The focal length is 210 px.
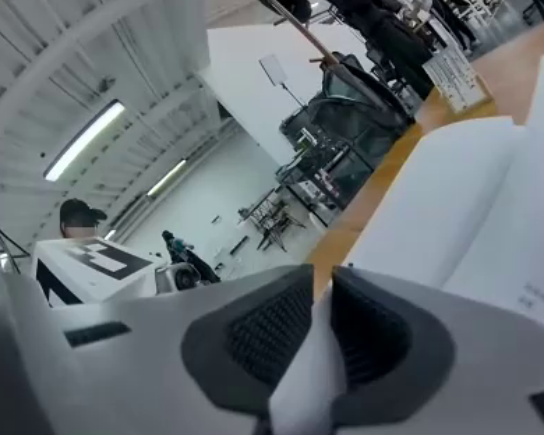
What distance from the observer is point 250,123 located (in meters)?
2.94

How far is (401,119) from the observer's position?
1.990ft

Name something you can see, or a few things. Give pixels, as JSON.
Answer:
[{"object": "white page", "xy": [300, 399]}]

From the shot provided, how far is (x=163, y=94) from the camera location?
9.144 ft

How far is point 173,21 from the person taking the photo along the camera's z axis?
159.5 cm

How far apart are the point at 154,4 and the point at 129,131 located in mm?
2053

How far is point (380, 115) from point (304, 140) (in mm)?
1383

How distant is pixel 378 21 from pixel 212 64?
2682mm

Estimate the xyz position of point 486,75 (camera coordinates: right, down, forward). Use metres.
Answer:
(0.534, -0.335, 0.277)

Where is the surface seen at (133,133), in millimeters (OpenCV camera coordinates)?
(-2233, -1179, 2978)

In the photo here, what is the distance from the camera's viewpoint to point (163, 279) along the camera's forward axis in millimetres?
142

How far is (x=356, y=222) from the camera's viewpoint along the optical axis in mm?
416

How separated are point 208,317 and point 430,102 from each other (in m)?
0.77

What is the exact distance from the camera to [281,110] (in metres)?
3.01

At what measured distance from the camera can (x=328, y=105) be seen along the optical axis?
0.69 metres
